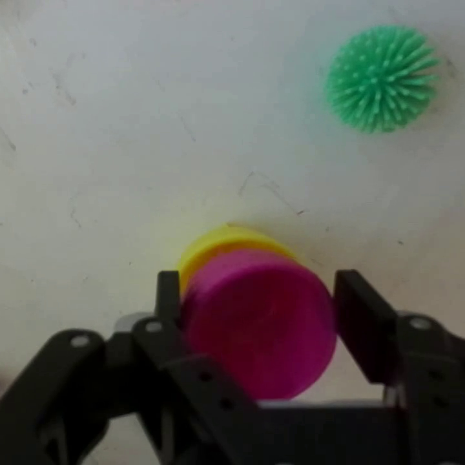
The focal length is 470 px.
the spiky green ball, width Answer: Approximately 0.040 metres
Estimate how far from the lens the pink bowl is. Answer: Approximately 0.181 metres
